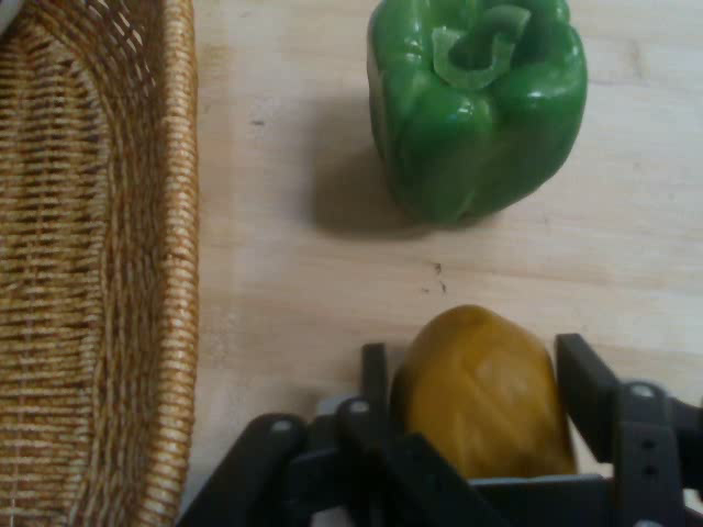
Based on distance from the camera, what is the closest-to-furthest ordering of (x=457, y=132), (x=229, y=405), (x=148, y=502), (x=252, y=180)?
(x=148, y=502), (x=457, y=132), (x=229, y=405), (x=252, y=180)

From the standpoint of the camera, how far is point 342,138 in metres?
0.28

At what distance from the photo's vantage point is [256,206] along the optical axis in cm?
26.7

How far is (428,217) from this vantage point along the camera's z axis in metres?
0.25

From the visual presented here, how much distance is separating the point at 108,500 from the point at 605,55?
0.892ft

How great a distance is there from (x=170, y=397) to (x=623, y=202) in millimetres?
199

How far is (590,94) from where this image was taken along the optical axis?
295mm

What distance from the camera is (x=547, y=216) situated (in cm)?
27.1

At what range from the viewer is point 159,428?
6.58 inches

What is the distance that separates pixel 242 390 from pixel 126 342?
44mm

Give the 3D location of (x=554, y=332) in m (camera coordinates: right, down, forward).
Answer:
(0.076, 0.026, 0.253)

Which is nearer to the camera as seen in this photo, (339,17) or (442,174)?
(442,174)

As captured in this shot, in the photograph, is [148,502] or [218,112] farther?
[218,112]

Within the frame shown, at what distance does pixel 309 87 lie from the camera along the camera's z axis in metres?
0.29

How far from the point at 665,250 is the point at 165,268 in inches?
7.73

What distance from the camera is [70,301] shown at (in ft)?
0.80

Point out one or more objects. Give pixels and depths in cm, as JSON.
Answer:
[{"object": "green pepper", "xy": [478, 104], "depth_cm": 20.5}, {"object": "basket", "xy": [100, 276], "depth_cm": 24.5}, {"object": "board", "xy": [287, 286], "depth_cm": 25.5}, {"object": "yellow pepper", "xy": [483, 396], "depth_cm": 15.6}]

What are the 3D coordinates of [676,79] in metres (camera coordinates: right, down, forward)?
(0.145, -0.082, 0.300)
